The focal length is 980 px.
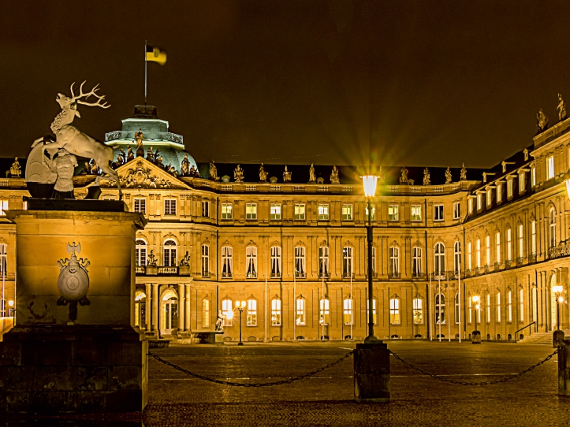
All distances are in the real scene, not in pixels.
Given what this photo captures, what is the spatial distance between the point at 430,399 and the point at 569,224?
40240 mm

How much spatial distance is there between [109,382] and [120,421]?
135 cm

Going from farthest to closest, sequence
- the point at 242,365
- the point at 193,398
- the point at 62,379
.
the point at 242,365 → the point at 193,398 → the point at 62,379

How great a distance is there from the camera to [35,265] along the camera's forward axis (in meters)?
18.6

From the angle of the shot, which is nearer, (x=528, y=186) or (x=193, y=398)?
(x=193, y=398)

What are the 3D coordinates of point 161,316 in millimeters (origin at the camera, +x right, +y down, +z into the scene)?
(-9739, 8096, 77522)

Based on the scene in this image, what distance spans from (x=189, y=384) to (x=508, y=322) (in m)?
48.6

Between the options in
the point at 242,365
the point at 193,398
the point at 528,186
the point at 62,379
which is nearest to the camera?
the point at 62,379

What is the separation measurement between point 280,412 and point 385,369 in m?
3.03

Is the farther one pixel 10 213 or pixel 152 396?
pixel 152 396

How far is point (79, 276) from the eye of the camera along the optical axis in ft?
60.9

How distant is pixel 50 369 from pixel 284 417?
4.40 metres

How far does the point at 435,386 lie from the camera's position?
80.9 feet

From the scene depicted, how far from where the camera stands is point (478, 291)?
261 ft

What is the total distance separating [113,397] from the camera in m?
18.2

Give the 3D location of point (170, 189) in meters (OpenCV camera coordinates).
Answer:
(-9.28, -1.95, 79.96)

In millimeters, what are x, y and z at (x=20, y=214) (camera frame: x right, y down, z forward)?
(-4998, 22, 18668)

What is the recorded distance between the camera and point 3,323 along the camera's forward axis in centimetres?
5889

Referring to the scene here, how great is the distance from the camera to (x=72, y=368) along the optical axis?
1822 centimetres

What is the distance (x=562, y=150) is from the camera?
198ft

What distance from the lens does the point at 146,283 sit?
76719 millimetres

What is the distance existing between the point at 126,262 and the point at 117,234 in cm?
57
